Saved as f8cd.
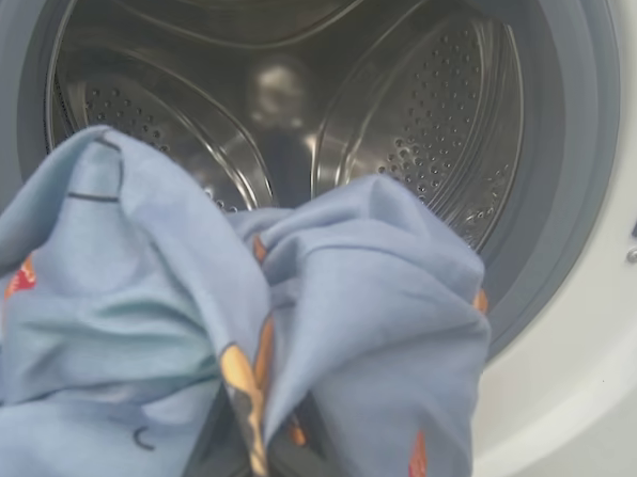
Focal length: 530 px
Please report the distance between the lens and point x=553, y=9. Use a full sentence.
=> Looking through the camera, point x=553, y=9 is about 9.9 inches away.
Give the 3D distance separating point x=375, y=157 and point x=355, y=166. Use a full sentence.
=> The distance separating point x=375, y=157 and point x=355, y=166 is roughly 1.1 inches.
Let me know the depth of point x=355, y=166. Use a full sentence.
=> The z-distance from the camera to point x=355, y=166 is 25.1 inches.
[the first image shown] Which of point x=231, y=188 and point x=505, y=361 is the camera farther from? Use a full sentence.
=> Comparing how far point x=231, y=188 and point x=505, y=361 are from the camera, the farther is point x=231, y=188.
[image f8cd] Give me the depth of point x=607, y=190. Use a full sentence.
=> As far as I can tell, point x=607, y=190 is 11.7 inches from the camera.
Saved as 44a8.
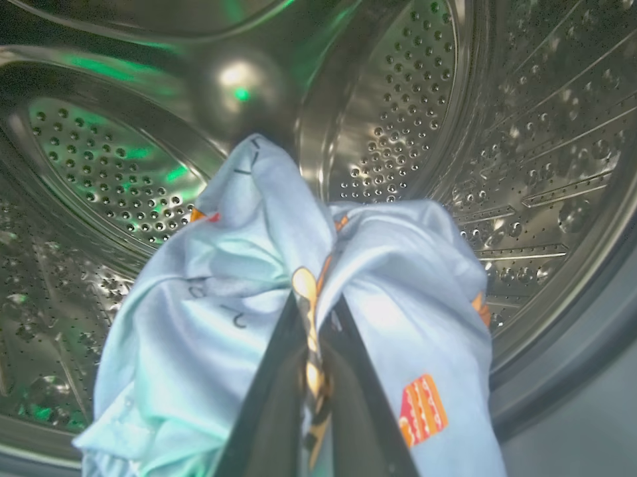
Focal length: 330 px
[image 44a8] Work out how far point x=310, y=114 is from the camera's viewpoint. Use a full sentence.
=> The estimated depth of point x=310, y=114 from the camera is 12.8 inches.
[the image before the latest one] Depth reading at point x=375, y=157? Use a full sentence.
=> Looking through the camera, point x=375, y=157 is about 25.3 inches away.
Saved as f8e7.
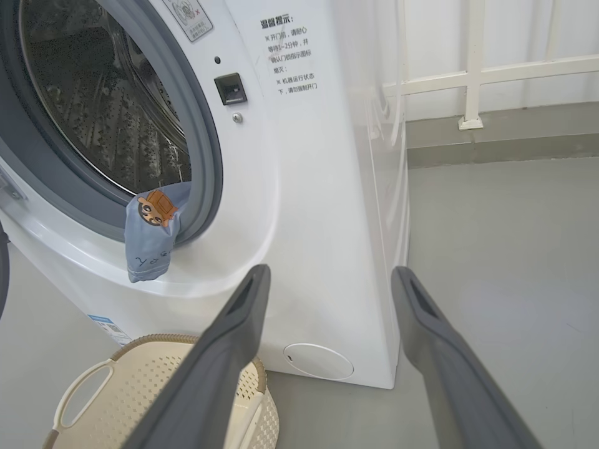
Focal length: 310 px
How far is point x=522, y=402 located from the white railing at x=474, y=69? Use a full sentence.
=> Point x=522, y=402 and the white railing at x=474, y=69 sit about 32.8 inches from each other.
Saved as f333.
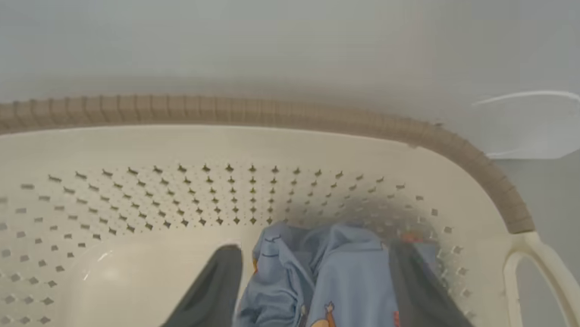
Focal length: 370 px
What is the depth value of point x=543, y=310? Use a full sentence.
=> From the lens, point x=543, y=310 is about 12.1 inches away.
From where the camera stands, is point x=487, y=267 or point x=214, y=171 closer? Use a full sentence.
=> Comparing how far point x=487, y=267 and point x=214, y=171 are from the camera, the nearer is point x=487, y=267.
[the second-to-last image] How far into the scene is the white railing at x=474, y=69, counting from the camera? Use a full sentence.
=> The distance from the camera to the white railing at x=474, y=69 is 32.3 inches.
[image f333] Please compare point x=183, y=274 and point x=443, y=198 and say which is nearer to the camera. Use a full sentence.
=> When point x=183, y=274 and point x=443, y=198 are compared by distance to the camera, the closer is point x=443, y=198.
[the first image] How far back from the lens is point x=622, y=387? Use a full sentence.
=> Relative to the camera, point x=622, y=387 sits at a depth of 13.2 inches.
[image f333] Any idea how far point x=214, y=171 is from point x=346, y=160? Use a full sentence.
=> Point x=214, y=171 and point x=346, y=160 sit about 3.2 inches from each other.
